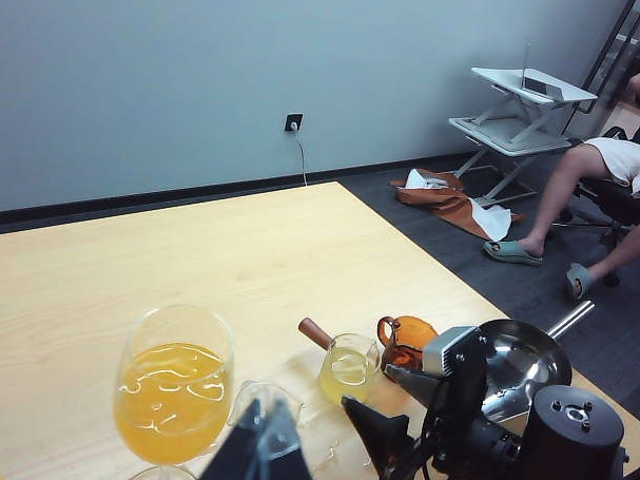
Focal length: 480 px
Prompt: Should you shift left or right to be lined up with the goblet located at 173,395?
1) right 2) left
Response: 2

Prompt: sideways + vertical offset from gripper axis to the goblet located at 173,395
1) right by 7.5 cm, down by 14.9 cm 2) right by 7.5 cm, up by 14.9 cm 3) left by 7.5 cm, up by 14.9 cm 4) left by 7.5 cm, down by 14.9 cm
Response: 4

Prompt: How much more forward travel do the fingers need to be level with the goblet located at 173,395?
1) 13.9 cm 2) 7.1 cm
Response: 1

